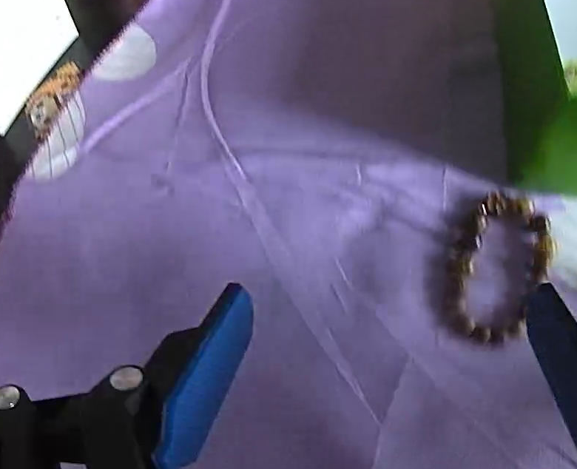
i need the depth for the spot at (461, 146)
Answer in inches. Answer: 8.5 inches
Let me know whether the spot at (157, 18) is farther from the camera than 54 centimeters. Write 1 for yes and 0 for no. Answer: 0
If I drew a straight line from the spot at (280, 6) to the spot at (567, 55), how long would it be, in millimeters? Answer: 195 millimeters
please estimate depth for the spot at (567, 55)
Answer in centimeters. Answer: 23.7 centimeters
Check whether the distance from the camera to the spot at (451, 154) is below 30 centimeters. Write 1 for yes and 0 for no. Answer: 1
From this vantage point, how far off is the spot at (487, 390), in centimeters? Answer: 16.5 centimeters
